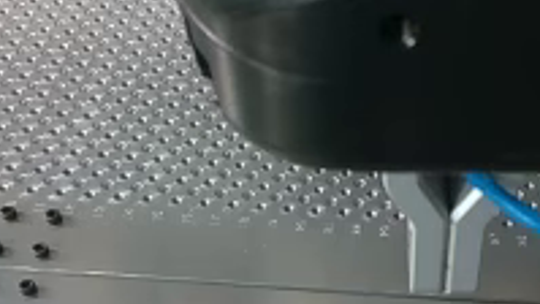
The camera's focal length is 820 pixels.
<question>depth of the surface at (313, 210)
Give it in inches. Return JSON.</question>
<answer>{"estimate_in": 23.4}</answer>
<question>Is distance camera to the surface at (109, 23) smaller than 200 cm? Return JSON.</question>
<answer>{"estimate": true}</answer>
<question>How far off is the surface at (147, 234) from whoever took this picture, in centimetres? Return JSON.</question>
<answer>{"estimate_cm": 58.0}</answer>
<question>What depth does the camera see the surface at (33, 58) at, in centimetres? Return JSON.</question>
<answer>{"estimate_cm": 71.7}</answer>
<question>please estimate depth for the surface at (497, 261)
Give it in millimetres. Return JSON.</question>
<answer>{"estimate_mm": 556}</answer>
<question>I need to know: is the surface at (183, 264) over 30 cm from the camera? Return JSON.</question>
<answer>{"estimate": true}</answer>
